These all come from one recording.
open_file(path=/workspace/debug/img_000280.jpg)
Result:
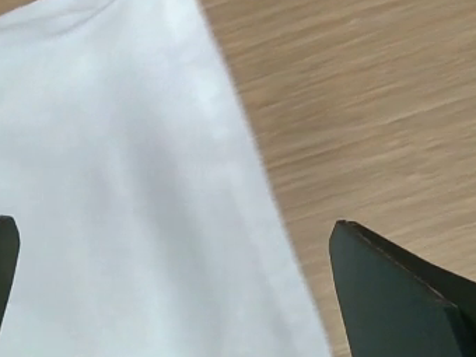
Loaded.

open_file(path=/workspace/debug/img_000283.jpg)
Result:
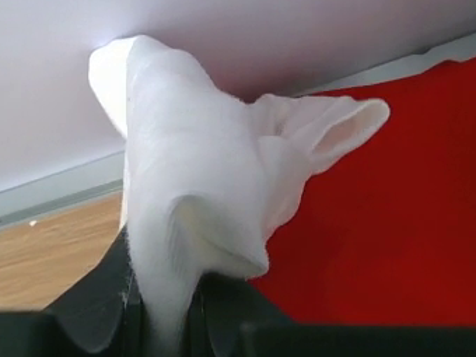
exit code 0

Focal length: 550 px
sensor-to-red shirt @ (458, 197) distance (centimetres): 30.3
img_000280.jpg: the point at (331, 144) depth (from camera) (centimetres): 34.7
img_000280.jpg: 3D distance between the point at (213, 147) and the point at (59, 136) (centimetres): 10.0
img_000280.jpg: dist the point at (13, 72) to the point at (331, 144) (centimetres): 21.1
